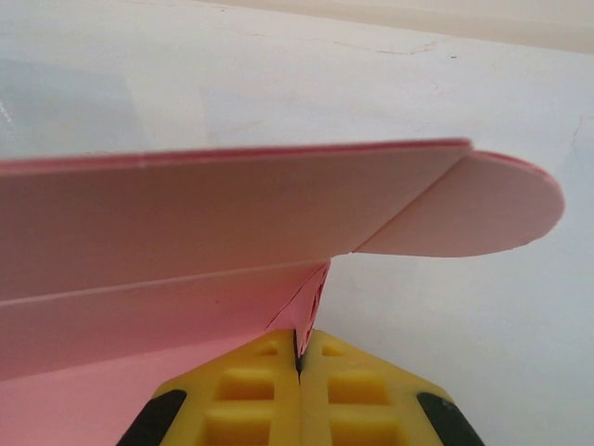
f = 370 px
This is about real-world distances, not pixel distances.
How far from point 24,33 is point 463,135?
0.44 metres
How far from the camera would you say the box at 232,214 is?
0.07 metres
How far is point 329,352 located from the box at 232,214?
0.04 metres
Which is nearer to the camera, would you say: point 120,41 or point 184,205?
point 184,205
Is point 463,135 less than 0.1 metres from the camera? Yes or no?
no
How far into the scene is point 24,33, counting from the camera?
0.37 metres
